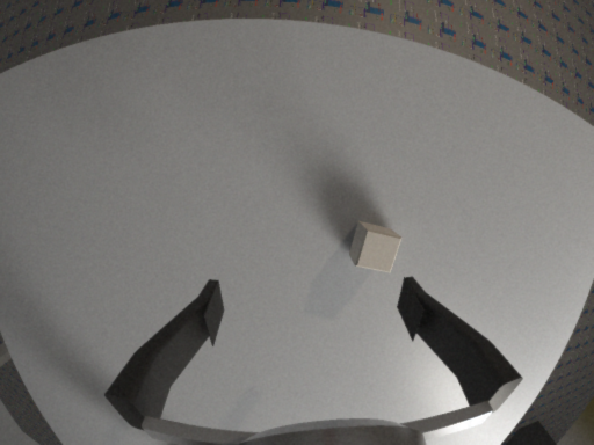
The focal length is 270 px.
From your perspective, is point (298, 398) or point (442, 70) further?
point (298, 398)

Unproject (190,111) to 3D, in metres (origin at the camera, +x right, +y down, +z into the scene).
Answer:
(-0.089, -0.092, 0.204)

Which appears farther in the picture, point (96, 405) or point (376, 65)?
point (96, 405)

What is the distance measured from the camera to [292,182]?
0.217 m

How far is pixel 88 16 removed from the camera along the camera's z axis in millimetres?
902

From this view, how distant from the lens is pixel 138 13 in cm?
92.2

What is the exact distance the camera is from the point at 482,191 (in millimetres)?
215

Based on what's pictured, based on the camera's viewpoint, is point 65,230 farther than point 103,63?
Yes

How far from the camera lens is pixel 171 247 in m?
0.229

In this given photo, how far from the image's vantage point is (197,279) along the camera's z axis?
0.236m

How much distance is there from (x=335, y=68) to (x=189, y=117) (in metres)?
0.127

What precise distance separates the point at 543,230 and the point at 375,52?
0.865 ft

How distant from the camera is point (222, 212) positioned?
22.2cm

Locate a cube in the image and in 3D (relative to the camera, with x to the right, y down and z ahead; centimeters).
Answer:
(374,247), at (5.7, 1.8, 19.6)

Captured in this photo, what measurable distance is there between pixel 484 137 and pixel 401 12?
1.178 metres

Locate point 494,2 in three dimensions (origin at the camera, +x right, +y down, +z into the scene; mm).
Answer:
(1082, -1202, 869)

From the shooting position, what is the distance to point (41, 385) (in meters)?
0.297

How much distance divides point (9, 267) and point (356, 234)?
0.478 meters
